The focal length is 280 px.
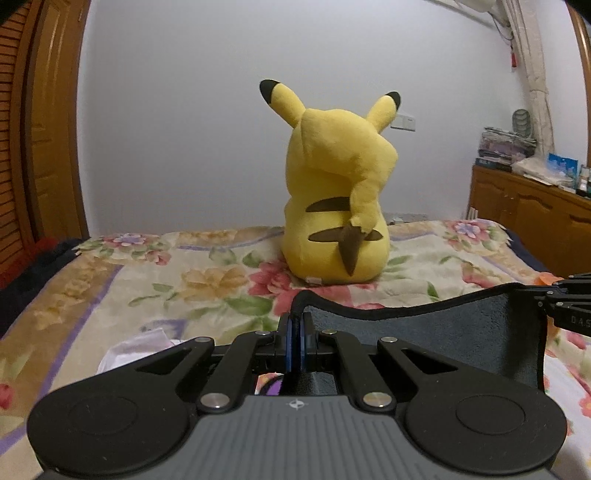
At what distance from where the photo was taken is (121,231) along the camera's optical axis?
148.8 cm

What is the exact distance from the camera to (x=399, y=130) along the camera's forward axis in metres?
1.477

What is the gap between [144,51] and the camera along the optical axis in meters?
1.066

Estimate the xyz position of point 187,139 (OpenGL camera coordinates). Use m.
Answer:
(-0.620, 0.646, -1.341)

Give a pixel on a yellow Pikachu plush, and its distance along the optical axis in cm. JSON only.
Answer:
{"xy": [336, 192], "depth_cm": 52.9}

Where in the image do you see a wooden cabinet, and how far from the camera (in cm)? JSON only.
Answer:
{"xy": [532, 211], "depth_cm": 111.4}

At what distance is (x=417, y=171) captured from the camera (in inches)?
62.84

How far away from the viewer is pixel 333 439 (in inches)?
1.84

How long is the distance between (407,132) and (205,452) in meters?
1.791

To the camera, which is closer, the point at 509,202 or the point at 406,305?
the point at 406,305

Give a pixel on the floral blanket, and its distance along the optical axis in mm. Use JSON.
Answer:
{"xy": [148, 281], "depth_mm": 542}

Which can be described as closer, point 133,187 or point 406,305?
point 406,305

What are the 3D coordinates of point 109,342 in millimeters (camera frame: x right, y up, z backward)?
(-306, -140, -352)

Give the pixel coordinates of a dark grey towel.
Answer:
(454, 332)

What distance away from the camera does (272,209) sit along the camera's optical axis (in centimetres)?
156.4

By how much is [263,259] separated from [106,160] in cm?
138.0

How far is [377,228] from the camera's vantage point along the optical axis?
566 millimetres

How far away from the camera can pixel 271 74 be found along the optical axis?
4.149 feet

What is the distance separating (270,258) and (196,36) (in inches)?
55.21

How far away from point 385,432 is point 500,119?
2308mm
